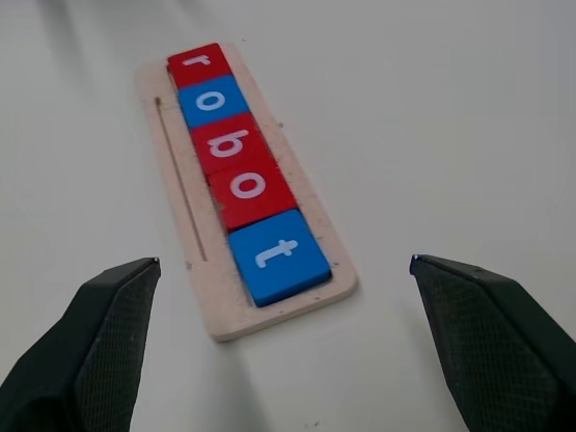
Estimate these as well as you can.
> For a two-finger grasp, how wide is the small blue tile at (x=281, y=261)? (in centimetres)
3.1 cm
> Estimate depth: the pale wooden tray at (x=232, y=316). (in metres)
0.150 m
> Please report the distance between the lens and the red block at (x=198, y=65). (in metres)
0.219 m
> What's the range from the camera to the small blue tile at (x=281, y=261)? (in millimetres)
154 mm
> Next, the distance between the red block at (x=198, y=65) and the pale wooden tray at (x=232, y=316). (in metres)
0.140 m
